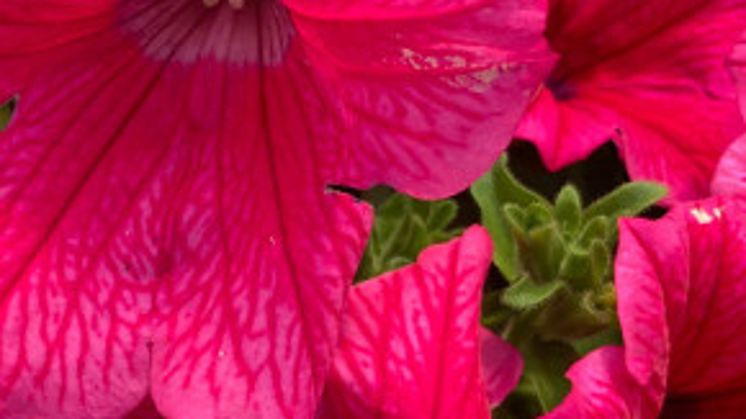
(1) Checking: how far is the dark flower center @ [207, 14] from my camera right now, in centimetres? Reply in plain English.
Solution: Looking through the camera, the dark flower center @ [207, 14] is about 27.1 centimeters away.
